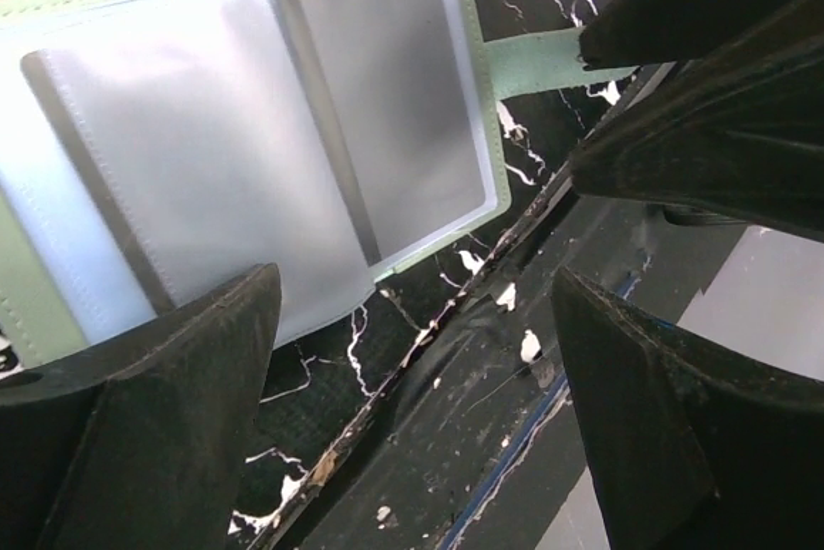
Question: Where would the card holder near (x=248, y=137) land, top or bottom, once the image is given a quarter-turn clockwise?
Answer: top

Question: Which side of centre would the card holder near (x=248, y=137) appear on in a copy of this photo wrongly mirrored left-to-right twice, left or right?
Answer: left

